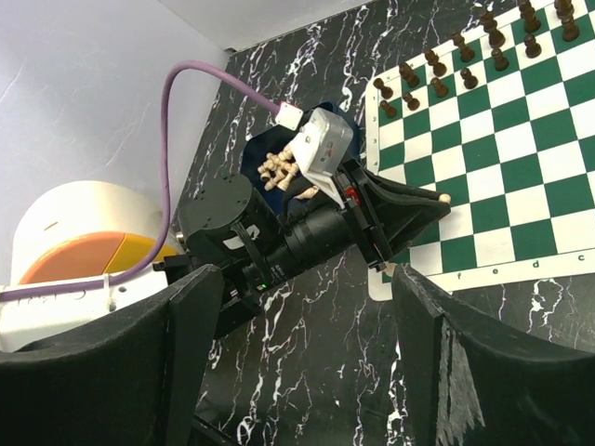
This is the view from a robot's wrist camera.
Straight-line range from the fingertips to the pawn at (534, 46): 436 millimeters.
